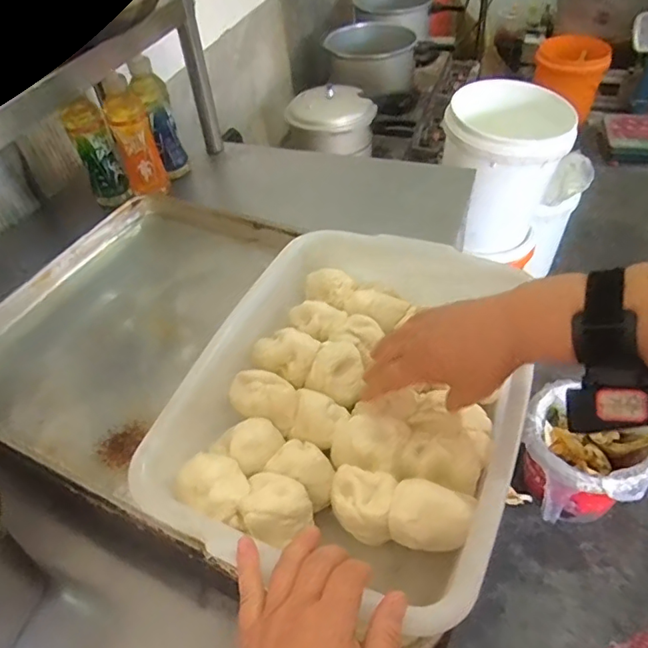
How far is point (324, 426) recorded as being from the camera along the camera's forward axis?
477 millimetres

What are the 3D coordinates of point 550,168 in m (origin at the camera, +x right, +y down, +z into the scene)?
(0.543, -0.373, 1.281)

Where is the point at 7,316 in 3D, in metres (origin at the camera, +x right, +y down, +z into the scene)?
(-0.391, -0.009, 0.660)

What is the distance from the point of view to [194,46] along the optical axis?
0.980m

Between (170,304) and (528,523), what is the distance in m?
1.082

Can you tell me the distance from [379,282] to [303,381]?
0.146 m

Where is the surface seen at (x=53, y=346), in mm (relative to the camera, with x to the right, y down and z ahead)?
(-323, 27, 638)

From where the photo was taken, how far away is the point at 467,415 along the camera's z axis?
462 mm

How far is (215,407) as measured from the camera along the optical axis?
50.4 cm

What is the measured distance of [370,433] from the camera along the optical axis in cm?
44.8

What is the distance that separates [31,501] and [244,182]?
0.672 metres

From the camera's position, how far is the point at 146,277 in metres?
0.705

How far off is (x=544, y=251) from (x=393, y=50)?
87.7 cm

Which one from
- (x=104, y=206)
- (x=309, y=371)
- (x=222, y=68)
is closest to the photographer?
(x=309, y=371)

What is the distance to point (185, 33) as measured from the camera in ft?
3.145

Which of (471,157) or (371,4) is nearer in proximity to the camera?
(471,157)

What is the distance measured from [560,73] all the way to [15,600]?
260.3cm

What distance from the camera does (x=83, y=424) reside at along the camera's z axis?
56.0cm

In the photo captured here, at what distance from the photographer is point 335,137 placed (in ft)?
5.365

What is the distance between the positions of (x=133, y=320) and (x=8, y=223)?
1.735 feet

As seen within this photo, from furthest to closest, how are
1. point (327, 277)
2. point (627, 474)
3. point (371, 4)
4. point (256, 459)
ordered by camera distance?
point (371, 4) → point (627, 474) → point (327, 277) → point (256, 459)
